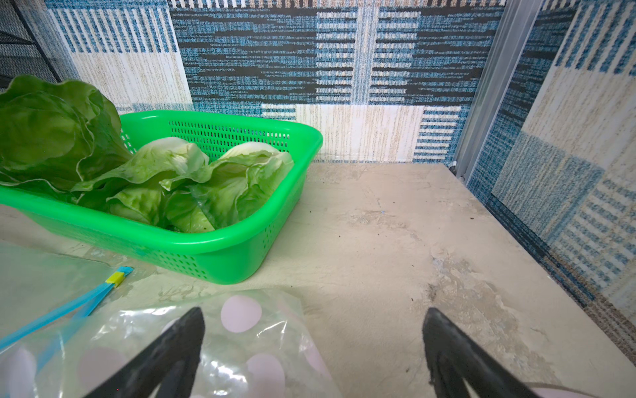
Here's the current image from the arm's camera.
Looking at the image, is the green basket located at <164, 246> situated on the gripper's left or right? left
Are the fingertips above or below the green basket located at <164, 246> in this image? below
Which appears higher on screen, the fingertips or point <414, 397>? the fingertips
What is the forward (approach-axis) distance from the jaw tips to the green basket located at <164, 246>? around 2.9 in
